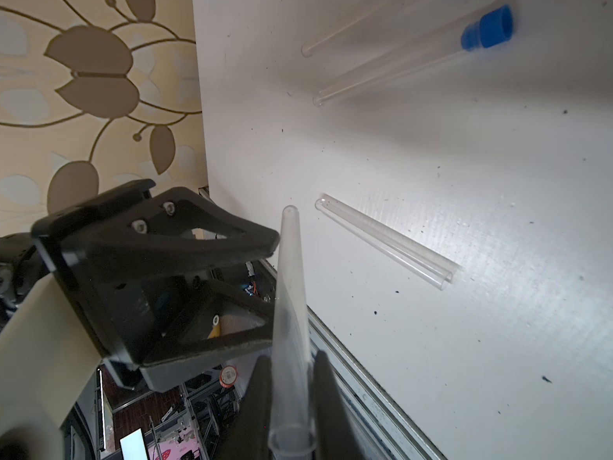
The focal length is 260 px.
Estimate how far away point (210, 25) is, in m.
0.42
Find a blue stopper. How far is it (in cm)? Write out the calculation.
Location: (488, 32)
Edge pixels: (481, 18), (494, 45)
Span in pixels = sqrt((494 - 481)^2 + (45 - 18)^2) = 30 px
Actual span: about 1.5 cm
Distance = focal length * actual span / span in pixels = 260 * 1.5 / 30 = 13.0 cm
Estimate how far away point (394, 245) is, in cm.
22.5
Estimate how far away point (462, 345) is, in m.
0.20
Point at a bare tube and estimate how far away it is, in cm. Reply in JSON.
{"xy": [290, 433], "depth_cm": 8.1}
